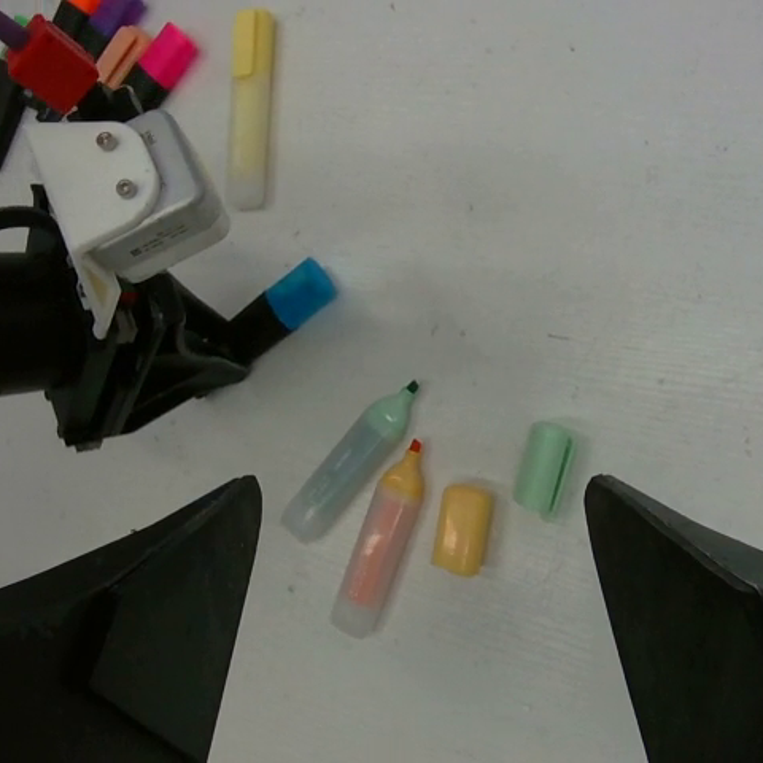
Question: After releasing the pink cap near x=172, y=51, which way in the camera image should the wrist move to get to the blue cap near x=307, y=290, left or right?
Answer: Right

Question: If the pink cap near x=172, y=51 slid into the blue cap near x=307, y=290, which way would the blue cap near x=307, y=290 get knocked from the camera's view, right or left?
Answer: Right

